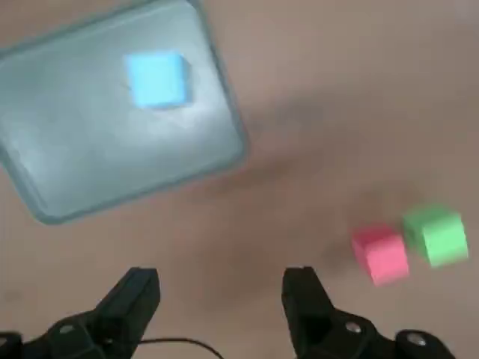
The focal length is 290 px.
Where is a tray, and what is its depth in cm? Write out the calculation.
Position in the image: (90, 149)
Edge pixels: (81, 23), (139, 196)
Apparent span = sqrt((139 - 81)^2 + (196 - 23)^2) = 182 px
Real span ≈ 25.1 cm
Distance from the camera = focal length * real span / apparent span = 290 * 25.1 / 182 = 40.0 cm
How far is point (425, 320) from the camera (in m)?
0.550
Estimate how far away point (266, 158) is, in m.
0.448
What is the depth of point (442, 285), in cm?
53.0
